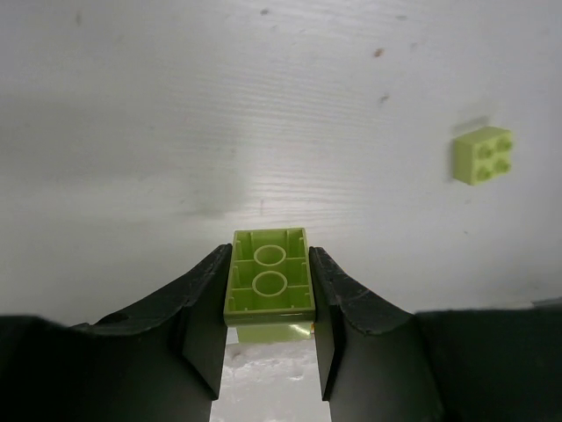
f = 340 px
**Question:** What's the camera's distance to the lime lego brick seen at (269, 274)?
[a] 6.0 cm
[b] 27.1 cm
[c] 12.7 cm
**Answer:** c

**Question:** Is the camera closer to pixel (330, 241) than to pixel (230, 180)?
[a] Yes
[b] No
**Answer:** b

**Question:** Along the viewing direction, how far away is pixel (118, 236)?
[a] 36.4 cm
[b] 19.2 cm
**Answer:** b

